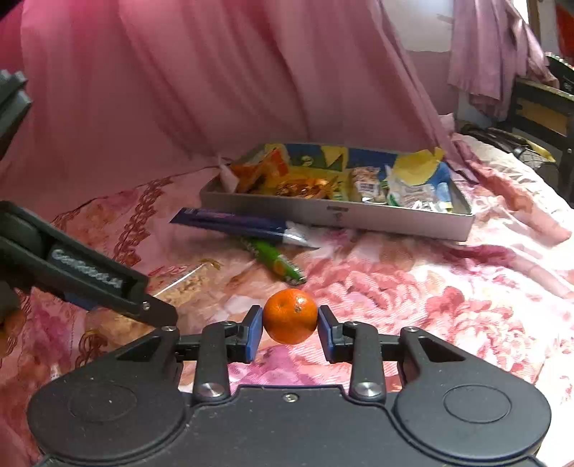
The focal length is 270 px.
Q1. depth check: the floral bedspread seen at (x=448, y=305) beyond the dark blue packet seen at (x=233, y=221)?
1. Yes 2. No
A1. 2.

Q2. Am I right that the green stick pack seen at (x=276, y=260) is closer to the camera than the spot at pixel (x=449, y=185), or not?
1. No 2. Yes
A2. 2.

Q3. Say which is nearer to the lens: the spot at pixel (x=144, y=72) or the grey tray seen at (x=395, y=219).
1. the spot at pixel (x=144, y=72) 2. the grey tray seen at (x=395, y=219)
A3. 2.

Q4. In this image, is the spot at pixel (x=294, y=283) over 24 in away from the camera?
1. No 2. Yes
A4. 1.

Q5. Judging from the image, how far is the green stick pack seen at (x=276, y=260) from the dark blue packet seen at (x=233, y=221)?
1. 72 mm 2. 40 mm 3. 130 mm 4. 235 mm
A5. 1.

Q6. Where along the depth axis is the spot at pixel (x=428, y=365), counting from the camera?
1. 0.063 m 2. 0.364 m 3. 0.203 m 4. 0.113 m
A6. 1.

